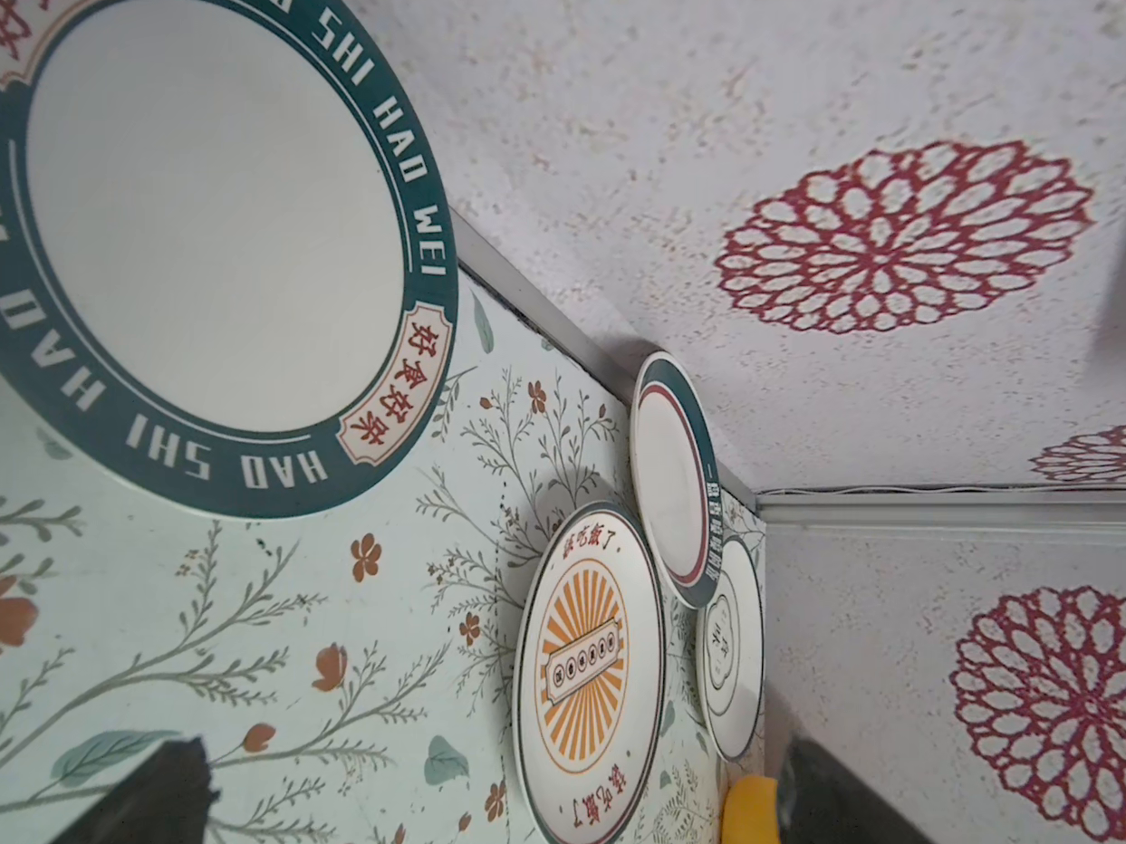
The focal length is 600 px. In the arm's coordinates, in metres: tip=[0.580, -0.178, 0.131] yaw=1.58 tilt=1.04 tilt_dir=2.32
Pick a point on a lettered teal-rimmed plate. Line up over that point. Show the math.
Lettered teal-rimmed plate: at (218, 209)
Going straight down, the gripper lands at: (129, 667)
Gap right in the picture ≈ 0.012 m
Gap up in the picture ≈ 0.133 m
Picture right, in the arm's axes = (cos(yaw), sin(yaw)) = (cos(1.58), sin(1.58)) = (-0.009, 1.000)
Picture up, in the arm's axes = (-sin(yaw), cos(yaw)) = (-1.000, -0.009)
Move = gap right × picture right + gap up × picture up = 0.012 × (-0.009, 1.000) + 0.133 × (-1.000, -0.009) = (-0.133, 0.011) m
Target = tip + move = (0.580, -0.178) + (-0.133, 0.011) = (0.447, -0.167) m
Distance to move = √((-0.133)² + 0.011²) = 0.133 m
Lined up already (within 0.02 m)? 0.133 ≥ 0.02, so no
